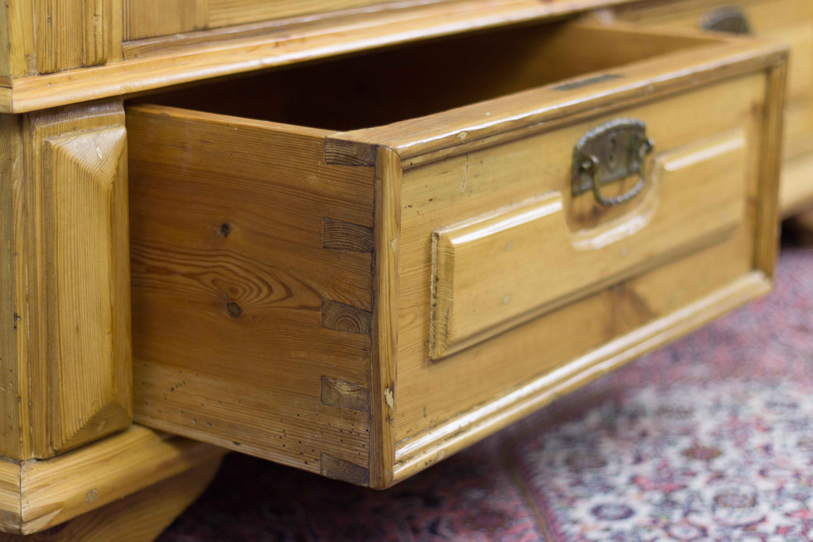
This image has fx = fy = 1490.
the wooden trim strip at pixel (568, 104) distance to camera - 95 cm
the carved corner block at pixel (89, 284) depth value - 91 cm
point-to-point distance the wooden drawer at pixel (439, 236)–the drawer front panel at pixel (591, 308) - 20 cm
camera-to-wooden drawer at pixel (439, 236) distance - 89 cm
the drawer front panel at pixel (591, 308) camera range - 104 cm
the point at (204, 241)/the point at (792, 462) farther from lens - the point at (792, 462)
depth to the point at (338, 189) - 85 cm
the point at (81, 238) distance from lens - 90 cm
